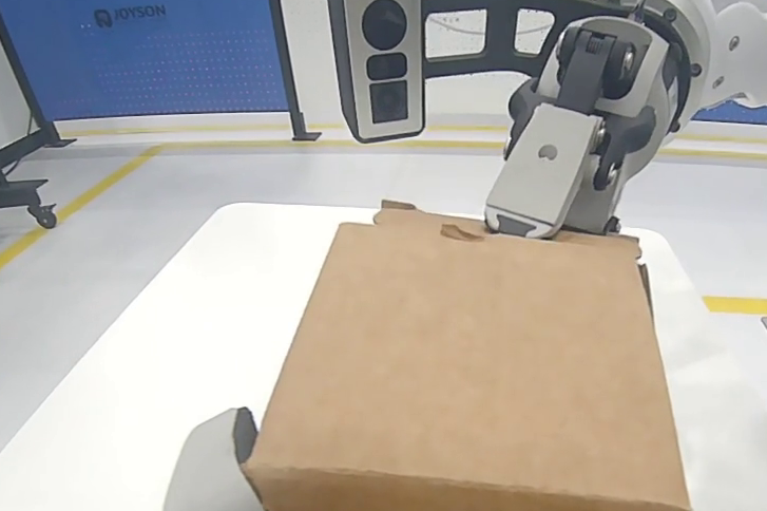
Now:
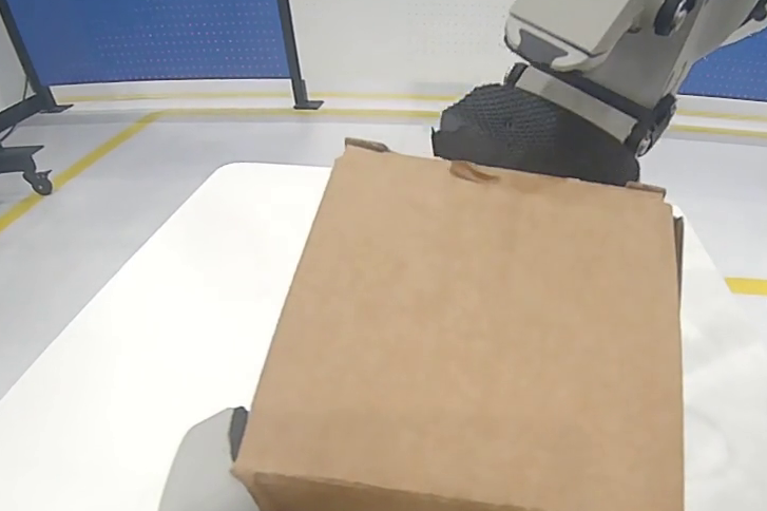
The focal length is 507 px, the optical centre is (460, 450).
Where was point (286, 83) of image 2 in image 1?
[285, 116]
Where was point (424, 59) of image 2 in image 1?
hidden
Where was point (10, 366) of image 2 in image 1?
[14, 397]
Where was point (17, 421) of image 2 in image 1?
[25, 462]
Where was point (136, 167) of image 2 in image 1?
[139, 199]
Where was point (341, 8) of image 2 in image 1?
hidden
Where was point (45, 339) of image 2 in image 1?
[50, 370]
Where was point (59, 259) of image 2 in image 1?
[63, 291]
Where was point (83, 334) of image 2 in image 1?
[89, 375]
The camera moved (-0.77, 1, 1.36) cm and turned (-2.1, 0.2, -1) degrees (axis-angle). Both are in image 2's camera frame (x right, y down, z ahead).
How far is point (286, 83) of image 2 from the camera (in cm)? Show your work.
Match in image 1: (285, 116)
Lens distortion: too large to triangulate
Estimated depth ≈ 265.6 cm
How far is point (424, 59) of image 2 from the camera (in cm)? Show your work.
Match in image 1: hidden, so can't triangulate
Estimated depth ≈ 253.1 cm
